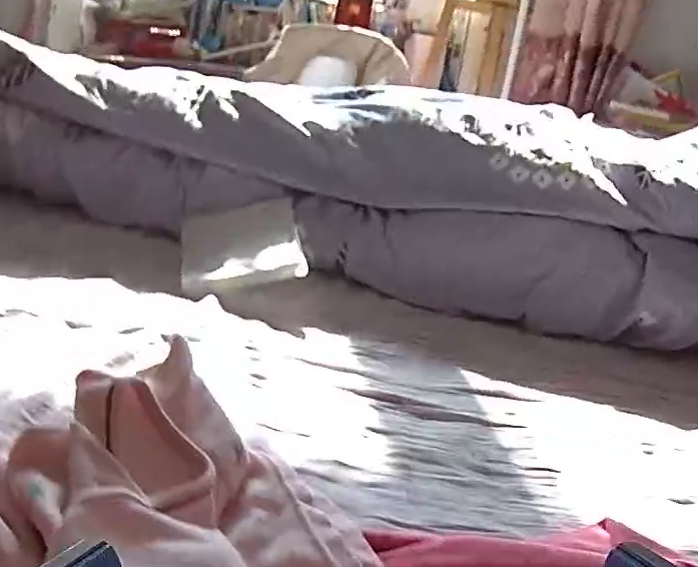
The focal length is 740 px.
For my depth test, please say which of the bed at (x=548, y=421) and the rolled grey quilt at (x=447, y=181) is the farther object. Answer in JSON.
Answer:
{"result": "rolled grey quilt"}
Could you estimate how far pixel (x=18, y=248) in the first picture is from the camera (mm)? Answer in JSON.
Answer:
{"result_mm": 823}
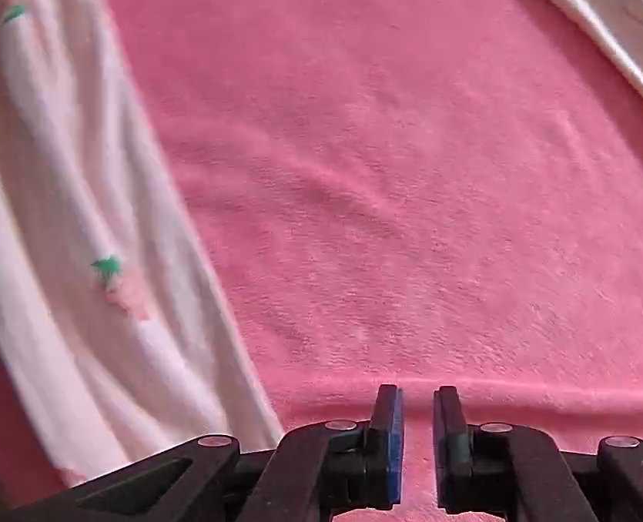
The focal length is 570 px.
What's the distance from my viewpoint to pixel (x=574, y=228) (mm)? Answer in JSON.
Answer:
{"result_mm": 320}
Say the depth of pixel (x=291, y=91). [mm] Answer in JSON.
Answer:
{"result_mm": 300}
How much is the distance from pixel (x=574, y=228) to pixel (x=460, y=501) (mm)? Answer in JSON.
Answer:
{"result_mm": 270}
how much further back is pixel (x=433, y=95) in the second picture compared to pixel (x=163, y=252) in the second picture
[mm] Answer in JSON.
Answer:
{"result_mm": 43}
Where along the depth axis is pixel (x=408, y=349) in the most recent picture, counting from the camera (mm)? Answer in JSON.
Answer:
{"result_mm": 291}
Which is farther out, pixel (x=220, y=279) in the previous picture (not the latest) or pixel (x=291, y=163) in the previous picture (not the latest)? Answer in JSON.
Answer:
{"result": "pixel (x=291, y=163) in the previous picture (not the latest)"}
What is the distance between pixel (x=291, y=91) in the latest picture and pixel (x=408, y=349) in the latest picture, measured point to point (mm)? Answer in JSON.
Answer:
{"result_mm": 149}
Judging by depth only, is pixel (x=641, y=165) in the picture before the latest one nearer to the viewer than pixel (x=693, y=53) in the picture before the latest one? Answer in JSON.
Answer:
{"result": true}
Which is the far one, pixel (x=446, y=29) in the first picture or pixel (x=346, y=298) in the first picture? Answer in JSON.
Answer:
{"result": "pixel (x=446, y=29) in the first picture"}
